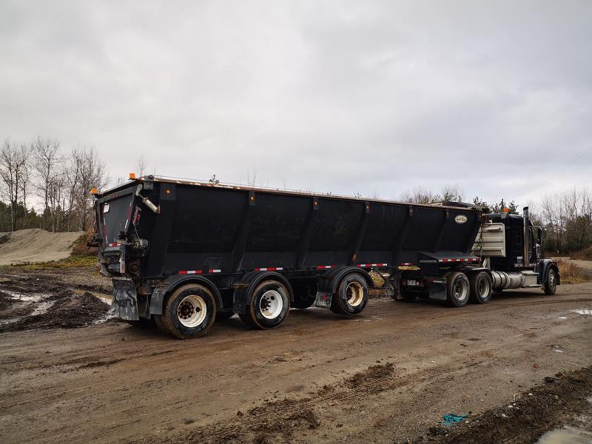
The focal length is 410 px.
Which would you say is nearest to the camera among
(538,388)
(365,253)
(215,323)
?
(538,388)

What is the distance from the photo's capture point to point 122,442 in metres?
3.71

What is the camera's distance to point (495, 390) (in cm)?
508

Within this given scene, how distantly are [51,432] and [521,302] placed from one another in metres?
14.4

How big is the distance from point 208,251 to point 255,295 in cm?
137

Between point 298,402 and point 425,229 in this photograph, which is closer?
point 298,402

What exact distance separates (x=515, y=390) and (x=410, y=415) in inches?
67.2

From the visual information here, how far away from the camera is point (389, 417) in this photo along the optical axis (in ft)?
13.9

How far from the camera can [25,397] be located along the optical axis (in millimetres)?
4875

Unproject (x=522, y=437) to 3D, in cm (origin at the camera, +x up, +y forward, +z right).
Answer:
(-202, 388, 212)

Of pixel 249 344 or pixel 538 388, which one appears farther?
pixel 249 344

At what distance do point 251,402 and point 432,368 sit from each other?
9.20ft

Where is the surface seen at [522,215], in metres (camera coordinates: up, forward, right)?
(0.23, 15.55, 8.52)

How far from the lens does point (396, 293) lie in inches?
525

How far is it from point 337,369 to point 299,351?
3.96 feet

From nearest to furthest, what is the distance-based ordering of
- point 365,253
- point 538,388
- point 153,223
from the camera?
point 538,388, point 153,223, point 365,253

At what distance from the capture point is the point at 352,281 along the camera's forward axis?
10.4 meters

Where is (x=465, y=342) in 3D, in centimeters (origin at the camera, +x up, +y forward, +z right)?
(-225, 772, 316)

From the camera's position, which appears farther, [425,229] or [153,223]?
[425,229]

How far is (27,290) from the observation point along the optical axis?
634 inches

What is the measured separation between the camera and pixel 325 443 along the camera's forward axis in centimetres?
370

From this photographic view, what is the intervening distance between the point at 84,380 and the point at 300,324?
5.16 metres

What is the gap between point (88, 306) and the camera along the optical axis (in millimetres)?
12062
